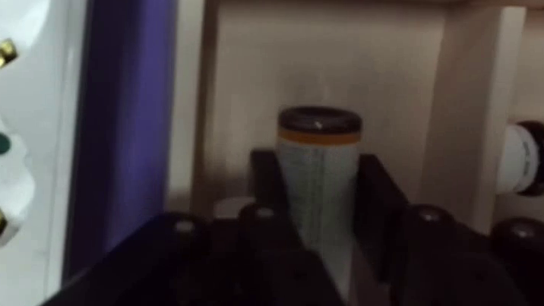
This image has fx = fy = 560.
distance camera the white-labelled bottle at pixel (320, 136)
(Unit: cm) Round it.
Estimated at 15 centimeters.

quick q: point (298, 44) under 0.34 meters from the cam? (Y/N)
Y

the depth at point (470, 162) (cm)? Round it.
Its depth is about 17 centimeters.

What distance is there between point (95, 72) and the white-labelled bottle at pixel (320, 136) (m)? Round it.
They're about 0.07 meters apart.

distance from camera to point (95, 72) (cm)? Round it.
Close to 15 centimeters.

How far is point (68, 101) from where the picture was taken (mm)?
Roughly 117 millimeters from the viewpoint.

